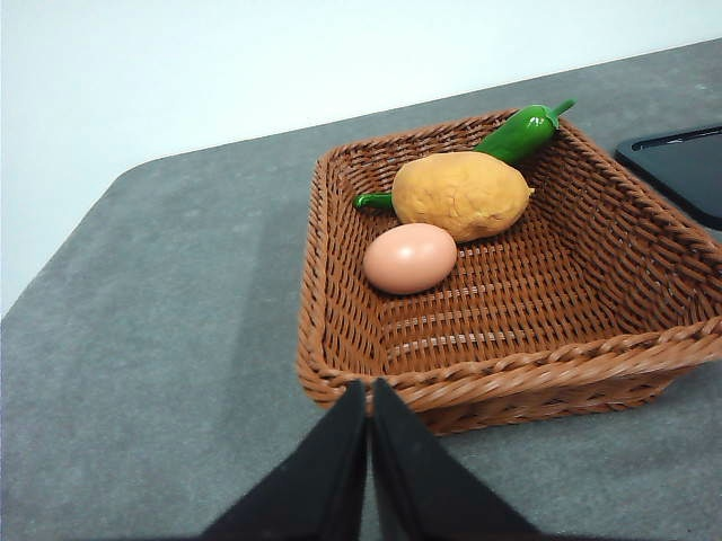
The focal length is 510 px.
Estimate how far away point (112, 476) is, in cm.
26.4
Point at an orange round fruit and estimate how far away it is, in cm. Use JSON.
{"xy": [460, 194], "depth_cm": 33.1}
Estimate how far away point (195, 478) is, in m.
0.254
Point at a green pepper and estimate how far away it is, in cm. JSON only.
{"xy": [519, 133], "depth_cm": 37.8}
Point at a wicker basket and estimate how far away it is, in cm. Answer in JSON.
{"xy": [327, 260], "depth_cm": 28.8}
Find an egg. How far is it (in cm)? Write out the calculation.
Pixel: (411, 258)
Edge pixels: (364, 274), (455, 243)
Size in pixels = √((455 − 364)² + (274 − 243)²) = 96 px
Physical size ≈ 6.0 cm
Depth = focal length × physical size / size in pixels = 510 × 6.0 / 96 = 31.9 cm
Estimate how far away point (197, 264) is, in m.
0.436
